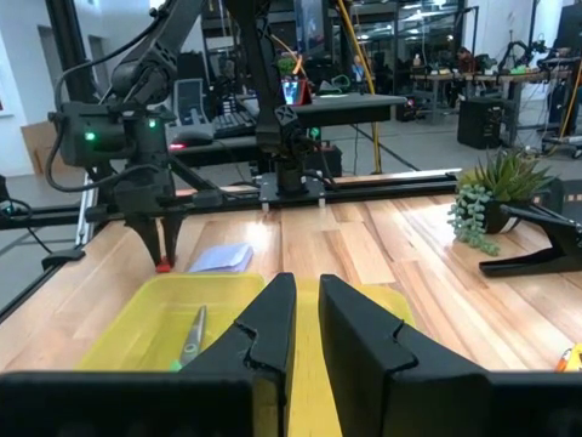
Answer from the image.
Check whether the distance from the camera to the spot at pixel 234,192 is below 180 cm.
yes
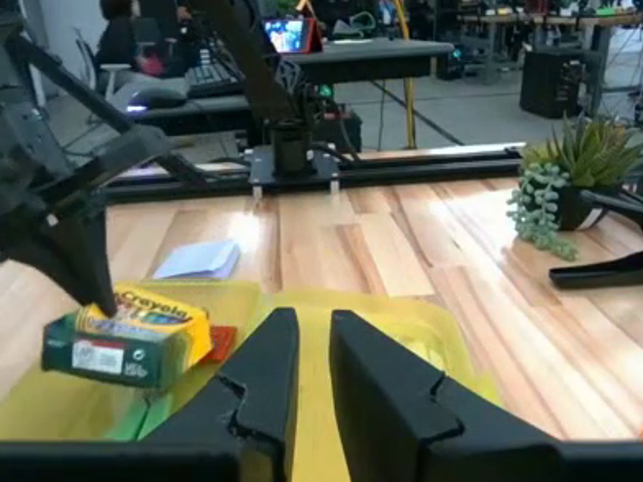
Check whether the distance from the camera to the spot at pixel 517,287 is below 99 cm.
yes
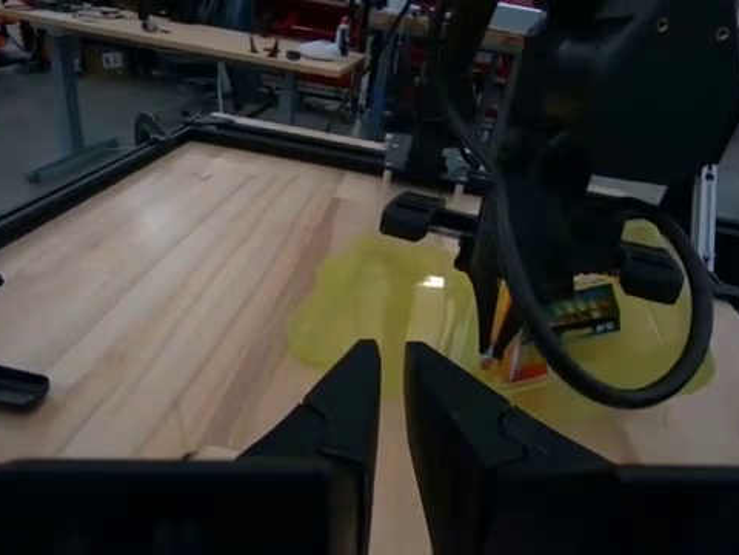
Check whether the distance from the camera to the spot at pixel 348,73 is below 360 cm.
yes
